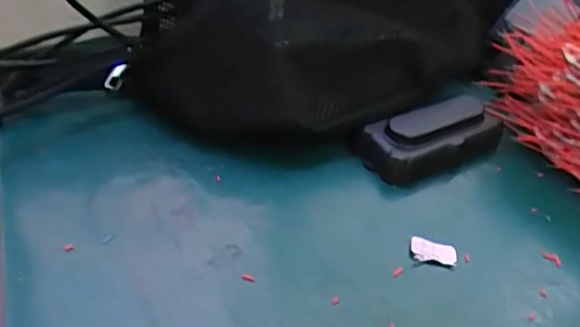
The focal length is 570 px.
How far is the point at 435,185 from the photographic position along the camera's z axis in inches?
15.16

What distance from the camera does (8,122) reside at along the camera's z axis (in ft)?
1.247

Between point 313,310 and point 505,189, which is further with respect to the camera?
point 505,189

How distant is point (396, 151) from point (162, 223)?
156mm

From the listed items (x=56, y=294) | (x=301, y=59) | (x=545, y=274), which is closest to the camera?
(x=56, y=294)

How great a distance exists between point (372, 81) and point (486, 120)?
88 mm

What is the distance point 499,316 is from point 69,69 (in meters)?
0.320

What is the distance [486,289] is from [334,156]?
0.128 metres

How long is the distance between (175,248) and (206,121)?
0.317ft

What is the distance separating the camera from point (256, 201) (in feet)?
1.155

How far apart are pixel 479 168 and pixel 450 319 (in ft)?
0.439

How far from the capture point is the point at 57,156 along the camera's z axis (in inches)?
14.53

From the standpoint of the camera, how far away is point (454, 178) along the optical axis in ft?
1.279

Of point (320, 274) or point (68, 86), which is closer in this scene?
point (320, 274)

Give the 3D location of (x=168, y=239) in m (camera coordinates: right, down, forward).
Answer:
(-0.068, 0.043, 0.322)

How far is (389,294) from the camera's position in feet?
1.004

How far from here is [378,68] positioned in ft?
1.308

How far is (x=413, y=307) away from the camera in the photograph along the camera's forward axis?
1.001 feet

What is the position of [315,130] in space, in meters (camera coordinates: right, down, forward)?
(0.017, -0.022, 0.382)

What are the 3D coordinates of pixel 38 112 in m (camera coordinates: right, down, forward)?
(-0.173, -0.035, 0.395)

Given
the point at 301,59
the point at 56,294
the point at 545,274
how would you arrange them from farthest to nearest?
the point at 301,59, the point at 545,274, the point at 56,294

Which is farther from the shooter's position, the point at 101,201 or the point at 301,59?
the point at 301,59

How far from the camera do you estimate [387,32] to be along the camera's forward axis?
0.401m
